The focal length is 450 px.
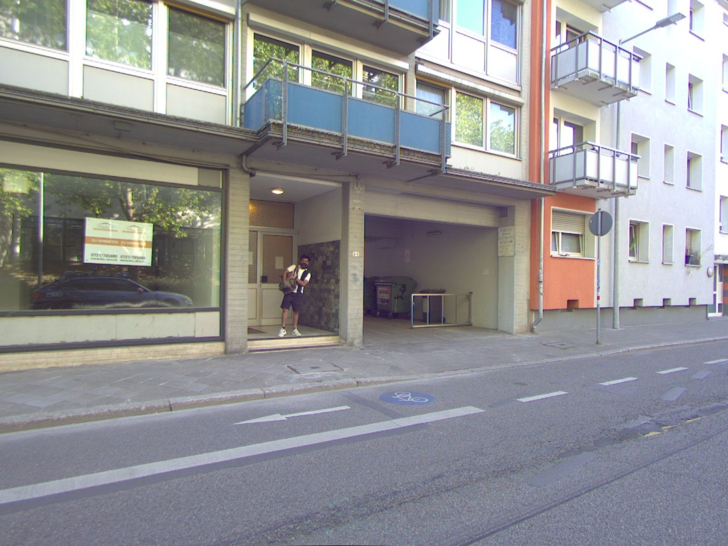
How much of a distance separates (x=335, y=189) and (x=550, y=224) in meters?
7.13

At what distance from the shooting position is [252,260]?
35.9ft

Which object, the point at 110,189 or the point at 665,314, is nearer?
the point at 110,189

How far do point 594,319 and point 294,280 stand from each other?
10.3 meters

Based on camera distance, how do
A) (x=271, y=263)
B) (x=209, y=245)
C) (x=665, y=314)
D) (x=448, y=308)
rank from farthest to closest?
1. (x=665, y=314)
2. (x=448, y=308)
3. (x=271, y=263)
4. (x=209, y=245)

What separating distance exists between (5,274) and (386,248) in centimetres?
1186

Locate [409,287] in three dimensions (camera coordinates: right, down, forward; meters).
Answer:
(1.54, 0.48, 15.65)

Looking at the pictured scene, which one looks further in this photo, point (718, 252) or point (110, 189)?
point (718, 252)

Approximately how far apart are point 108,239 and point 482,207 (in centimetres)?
930

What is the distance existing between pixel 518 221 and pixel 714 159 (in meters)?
12.1

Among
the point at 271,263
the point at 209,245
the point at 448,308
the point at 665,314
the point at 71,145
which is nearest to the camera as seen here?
the point at 71,145

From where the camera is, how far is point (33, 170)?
6652 mm

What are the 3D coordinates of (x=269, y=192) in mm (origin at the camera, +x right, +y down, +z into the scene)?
(-2303, -1877, 10753)

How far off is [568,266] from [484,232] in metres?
2.65

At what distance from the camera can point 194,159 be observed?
7.88 metres

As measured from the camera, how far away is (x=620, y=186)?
511 inches

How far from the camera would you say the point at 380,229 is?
16.3 metres

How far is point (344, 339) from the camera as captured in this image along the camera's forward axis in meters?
9.50

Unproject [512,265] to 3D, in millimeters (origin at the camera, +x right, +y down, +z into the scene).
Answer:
(3985, -194, 12351)

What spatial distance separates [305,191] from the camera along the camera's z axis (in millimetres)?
10620

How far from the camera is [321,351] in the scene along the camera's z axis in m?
8.52

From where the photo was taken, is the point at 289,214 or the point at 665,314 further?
the point at 665,314

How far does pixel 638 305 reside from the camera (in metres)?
16.0
